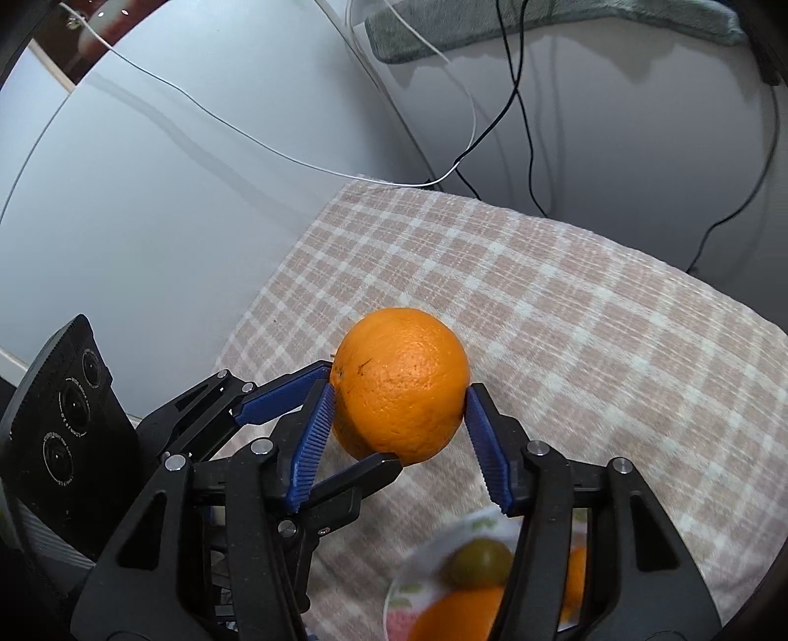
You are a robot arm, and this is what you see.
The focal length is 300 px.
Could you tell me whether the large round orange near (400, 373) would fit into a gap 3 cm wide? Answer yes or no. No
Let me know the depth of the green fruit. I need it in cm. A rough figure will do. ~11 cm
